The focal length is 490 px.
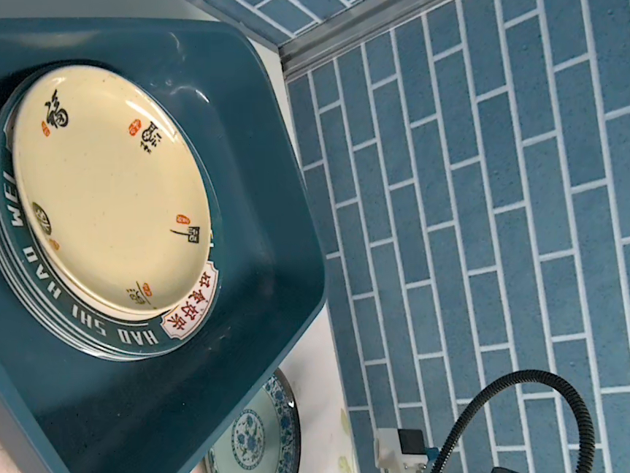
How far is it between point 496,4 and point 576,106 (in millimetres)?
146

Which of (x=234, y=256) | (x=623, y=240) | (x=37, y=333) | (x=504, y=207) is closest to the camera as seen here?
(x=37, y=333)

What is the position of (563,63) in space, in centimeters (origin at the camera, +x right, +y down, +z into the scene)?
(27.1, -16.8, 60.9)

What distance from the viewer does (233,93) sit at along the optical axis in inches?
19.18

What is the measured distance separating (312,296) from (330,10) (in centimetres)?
37.2

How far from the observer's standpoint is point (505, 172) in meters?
0.631

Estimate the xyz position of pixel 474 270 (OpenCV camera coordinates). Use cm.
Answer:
(20.2, 4.8, 64.4)

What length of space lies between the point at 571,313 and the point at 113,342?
52.0 centimetres

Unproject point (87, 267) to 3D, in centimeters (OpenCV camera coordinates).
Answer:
(-14.2, 1.9, 29.9)

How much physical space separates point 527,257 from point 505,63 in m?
0.212

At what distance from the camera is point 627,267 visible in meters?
0.568

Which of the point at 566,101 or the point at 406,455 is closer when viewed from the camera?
the point at 406,455

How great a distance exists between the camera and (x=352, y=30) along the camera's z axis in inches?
27.75

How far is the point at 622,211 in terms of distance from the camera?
574mm

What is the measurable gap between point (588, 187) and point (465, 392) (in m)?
0.269

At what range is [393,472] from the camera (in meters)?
0.438

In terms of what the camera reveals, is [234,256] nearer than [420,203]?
Yes

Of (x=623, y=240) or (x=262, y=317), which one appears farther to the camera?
(x=623, y=240)

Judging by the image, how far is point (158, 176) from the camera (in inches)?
14.64

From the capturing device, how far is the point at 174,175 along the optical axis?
1.244ft

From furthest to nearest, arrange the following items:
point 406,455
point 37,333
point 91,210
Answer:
point 406,455
point 91,210
point 37,333

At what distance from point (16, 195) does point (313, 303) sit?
0.276 m

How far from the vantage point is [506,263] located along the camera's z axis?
627mm
